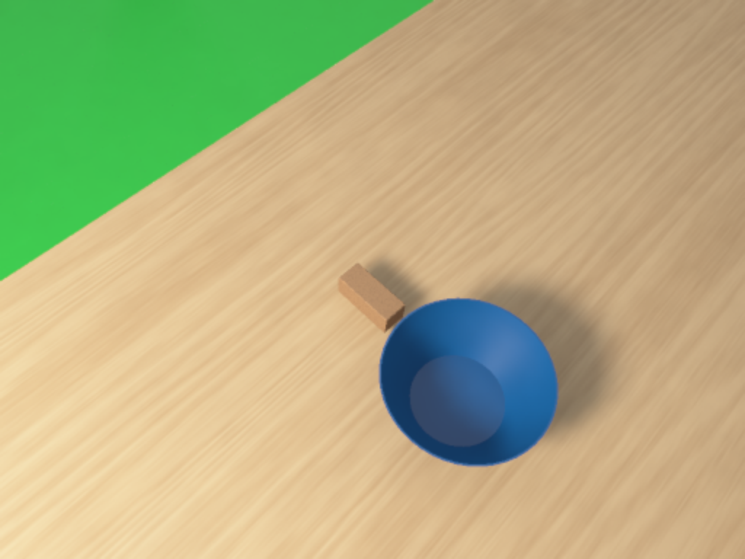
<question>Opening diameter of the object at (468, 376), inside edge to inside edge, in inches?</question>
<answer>5.8 inches</answer>
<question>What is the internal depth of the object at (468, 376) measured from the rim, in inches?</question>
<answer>2.1 inches</answer>
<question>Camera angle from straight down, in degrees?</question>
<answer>32 degrees</answer>
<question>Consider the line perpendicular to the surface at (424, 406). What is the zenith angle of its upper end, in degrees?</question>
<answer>0 degrees</answer>
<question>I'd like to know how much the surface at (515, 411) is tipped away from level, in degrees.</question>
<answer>57 degrees</answer>
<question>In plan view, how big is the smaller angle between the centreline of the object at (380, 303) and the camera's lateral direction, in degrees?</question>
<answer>45 degrees</answer>
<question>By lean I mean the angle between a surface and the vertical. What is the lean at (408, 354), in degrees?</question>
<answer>32 degrees</answer>
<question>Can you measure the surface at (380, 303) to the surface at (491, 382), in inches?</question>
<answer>4.9 inches</answer>
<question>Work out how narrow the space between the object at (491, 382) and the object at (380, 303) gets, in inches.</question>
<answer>1.2 inches</answer>
